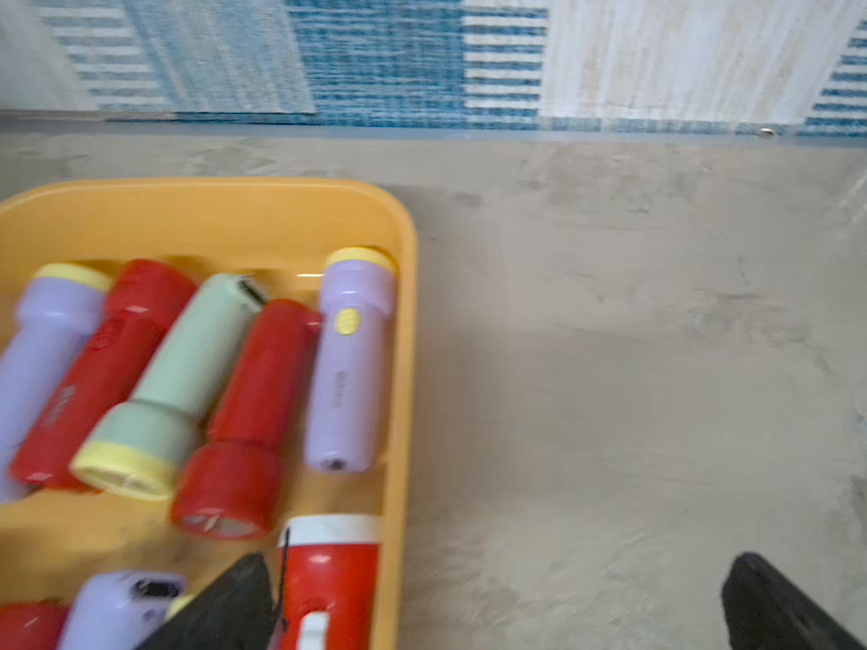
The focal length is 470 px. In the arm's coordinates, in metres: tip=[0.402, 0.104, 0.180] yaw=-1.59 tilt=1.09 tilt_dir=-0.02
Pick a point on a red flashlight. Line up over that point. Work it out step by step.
Red flashlight: pixel (227, 494)
Spot straight below the gripper: (496, 645)
Error right in the image: about -0.127 m
Error up in the image: about 0.052 m
Image right, in the arm's axes = (cos(yaw), sin(yaw)) = (cos(-1.59), sin(-1.59)) = (-0.019, -1.000)
Image up, in the arm's axes = (-sin(yaw), cos(yaw)) = (1.000, -0.019)
Move = error right * image right + error up * image up = -0.127 * (-0.019, -1.000) + 0.052 * (1.000, -0.019) = (0.054, 0.126) m
New position = tip + move = (0.402, 0.104) + (0.054, 0.126) = (0.456, 0.230) m
Distance to move = sqrt(0.054^2 + 0.126^2) = 0.137 m
Lined up before moving (within 0.02 m)? 0.137 >= 0.02, so no
